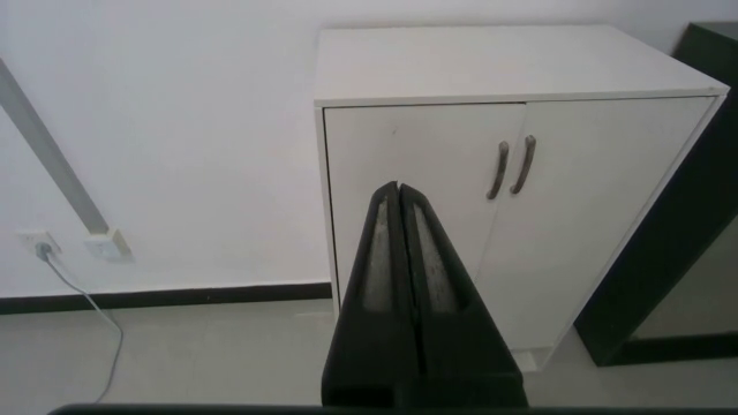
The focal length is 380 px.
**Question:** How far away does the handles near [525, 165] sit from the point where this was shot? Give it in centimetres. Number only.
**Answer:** 46.9

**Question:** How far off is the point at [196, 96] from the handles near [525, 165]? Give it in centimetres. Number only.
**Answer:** 54.4

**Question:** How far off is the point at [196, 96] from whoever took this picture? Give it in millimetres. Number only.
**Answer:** 649

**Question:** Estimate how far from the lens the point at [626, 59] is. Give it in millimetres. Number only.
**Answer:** 494

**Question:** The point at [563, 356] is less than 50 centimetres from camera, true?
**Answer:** no

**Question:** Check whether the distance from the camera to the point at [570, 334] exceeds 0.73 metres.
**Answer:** yes

